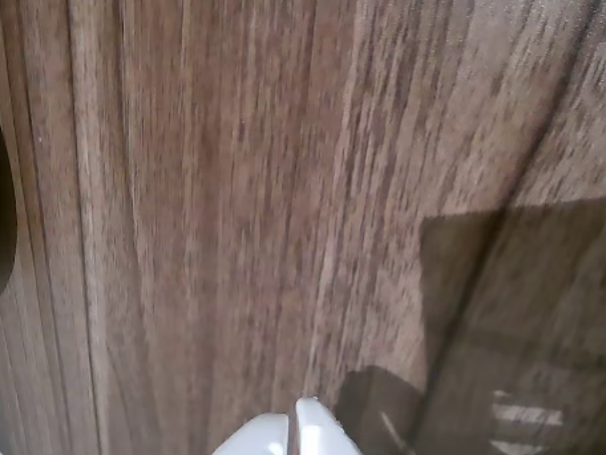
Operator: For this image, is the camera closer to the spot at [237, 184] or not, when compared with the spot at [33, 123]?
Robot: yes
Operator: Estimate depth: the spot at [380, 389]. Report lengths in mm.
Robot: 129 mm
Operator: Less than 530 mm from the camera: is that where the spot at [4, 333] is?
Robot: yes
